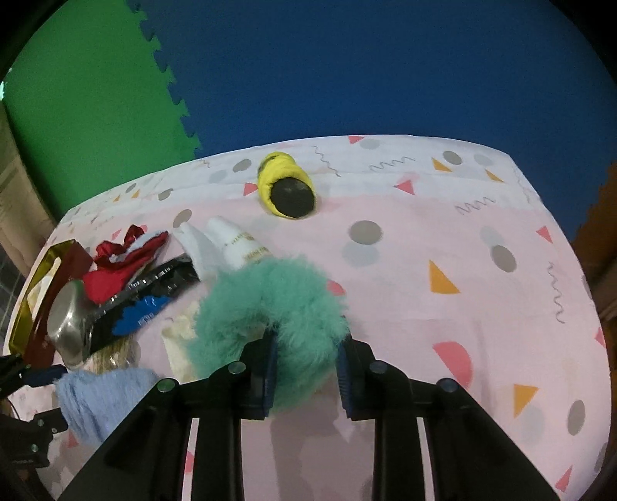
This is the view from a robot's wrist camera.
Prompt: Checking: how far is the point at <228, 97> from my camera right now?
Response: about 304 millimeters

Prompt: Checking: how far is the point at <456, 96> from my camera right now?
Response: about 244 millimeters

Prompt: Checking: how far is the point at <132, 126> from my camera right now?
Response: about 333 millimeters

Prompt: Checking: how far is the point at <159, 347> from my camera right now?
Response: about 167 millimeters

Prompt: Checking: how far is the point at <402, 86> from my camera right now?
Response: about 258 millimeters

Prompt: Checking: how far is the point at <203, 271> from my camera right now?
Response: about 168 millimeters

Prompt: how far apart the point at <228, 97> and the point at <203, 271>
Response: about 310 millimeters

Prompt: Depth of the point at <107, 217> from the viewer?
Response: about 343 millimeters

